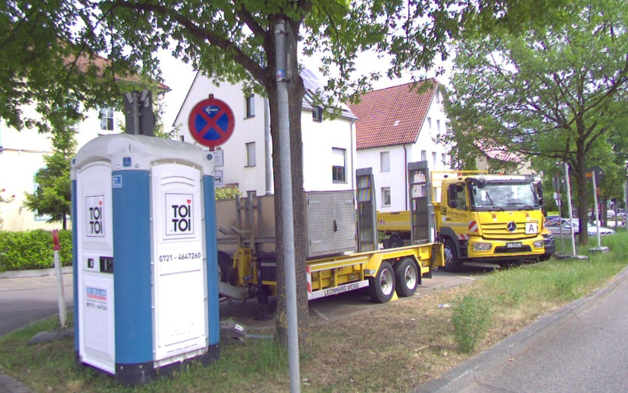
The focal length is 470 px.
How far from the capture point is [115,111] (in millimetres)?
19113

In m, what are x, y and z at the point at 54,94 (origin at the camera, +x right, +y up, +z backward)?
(-4.49, 1.71, -7.72)

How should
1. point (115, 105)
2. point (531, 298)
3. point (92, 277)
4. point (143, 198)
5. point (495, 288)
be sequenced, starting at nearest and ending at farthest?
point (143, 198) < point (92, 277) < point (531, 298) < point (495, 288) < point (115, 105)

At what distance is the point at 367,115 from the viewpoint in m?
44.9

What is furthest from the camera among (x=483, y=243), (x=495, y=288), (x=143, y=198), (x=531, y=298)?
(x=483, y=243)

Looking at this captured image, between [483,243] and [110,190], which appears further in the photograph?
[483,243]

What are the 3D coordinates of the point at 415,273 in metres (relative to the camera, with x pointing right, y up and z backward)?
(2.07, -1.55, -10.13)

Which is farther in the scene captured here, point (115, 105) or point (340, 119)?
point (340, 119)

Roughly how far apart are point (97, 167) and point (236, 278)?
171 inches

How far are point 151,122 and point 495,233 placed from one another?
10458 millimetres

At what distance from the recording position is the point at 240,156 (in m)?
28.1

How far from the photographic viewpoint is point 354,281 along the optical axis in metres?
8.80

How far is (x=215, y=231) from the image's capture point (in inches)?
190

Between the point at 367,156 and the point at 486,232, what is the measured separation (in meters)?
29.0

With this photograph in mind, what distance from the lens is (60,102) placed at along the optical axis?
781cm

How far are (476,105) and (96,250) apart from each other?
64.4 ft

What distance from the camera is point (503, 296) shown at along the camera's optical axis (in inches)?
333

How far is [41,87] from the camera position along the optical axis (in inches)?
268

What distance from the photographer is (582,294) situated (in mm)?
8553

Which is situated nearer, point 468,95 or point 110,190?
point 110,190

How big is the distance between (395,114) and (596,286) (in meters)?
34.3

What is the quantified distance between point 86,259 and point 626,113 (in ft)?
61.4

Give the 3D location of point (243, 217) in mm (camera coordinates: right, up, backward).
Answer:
(-1248, -348, -8177)
